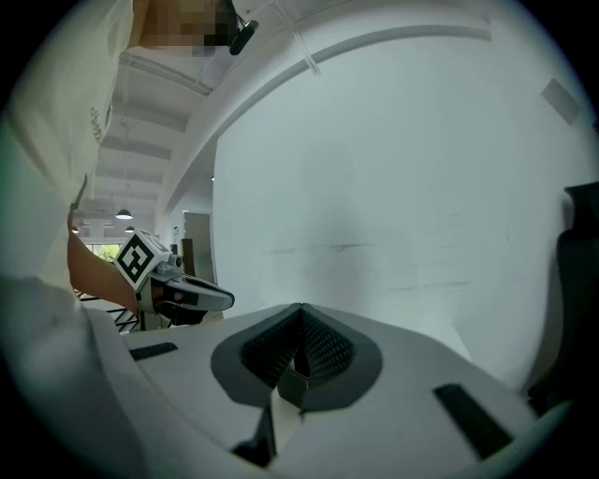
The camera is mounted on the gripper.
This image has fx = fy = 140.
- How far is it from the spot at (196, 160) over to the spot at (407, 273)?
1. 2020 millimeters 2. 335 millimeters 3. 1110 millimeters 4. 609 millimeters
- 1
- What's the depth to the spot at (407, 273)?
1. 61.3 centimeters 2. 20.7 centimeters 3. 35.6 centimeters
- 3
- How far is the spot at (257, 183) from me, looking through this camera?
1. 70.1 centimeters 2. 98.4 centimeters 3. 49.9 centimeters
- 1
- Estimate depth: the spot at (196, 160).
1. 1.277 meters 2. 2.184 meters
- 1
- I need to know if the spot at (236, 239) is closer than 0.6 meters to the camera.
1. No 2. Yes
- 1
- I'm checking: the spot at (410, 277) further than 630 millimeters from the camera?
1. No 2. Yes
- 1
